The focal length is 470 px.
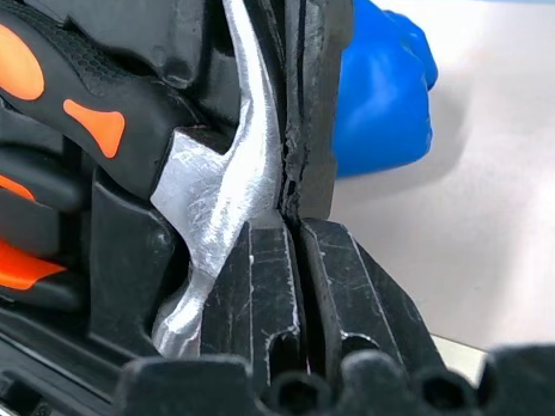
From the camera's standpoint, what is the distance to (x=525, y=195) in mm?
268

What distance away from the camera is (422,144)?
10.05 inches

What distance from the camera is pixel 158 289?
14.1cm

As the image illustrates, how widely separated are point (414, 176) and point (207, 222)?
7.74 inches

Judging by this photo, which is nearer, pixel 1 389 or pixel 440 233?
pixel 1 389

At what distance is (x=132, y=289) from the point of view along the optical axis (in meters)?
0.148

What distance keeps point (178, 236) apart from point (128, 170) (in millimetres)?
23

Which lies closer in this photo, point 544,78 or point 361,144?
point 361,144

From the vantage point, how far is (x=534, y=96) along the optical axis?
0.332 metres

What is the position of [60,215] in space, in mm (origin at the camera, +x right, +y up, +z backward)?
(-73, -3, -156)

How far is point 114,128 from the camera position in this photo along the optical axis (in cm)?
12.9

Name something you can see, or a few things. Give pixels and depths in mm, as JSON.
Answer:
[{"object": "hammer", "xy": [223, 201], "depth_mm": 117}]

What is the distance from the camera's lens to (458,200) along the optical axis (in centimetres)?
27.2

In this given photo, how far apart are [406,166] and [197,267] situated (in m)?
0.199

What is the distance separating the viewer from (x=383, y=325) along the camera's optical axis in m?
0.065

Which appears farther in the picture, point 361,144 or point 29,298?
point 361,144

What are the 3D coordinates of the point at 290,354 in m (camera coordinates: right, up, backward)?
(0.002, -0.020, -0.063)

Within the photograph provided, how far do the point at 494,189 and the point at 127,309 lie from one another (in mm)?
216
